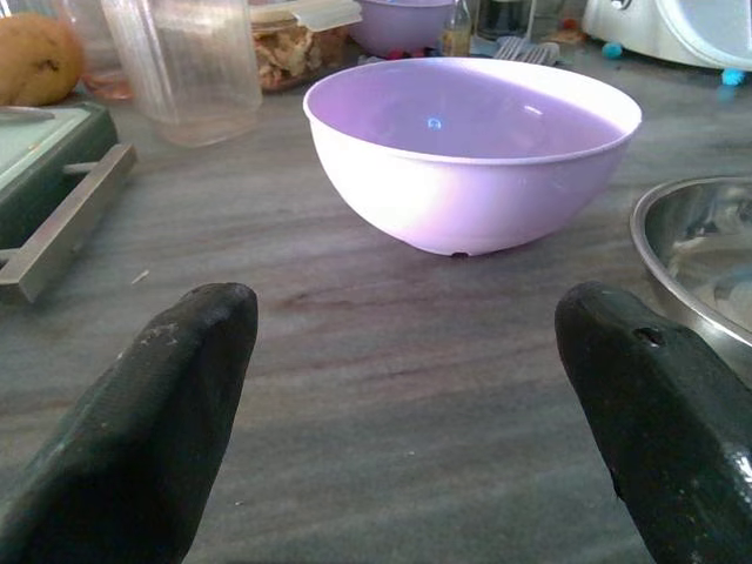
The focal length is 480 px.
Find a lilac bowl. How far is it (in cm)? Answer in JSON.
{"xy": [487, 128], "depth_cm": 25.4}
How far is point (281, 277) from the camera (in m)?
0.19
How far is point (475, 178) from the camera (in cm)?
15.6
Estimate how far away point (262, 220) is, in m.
0.23
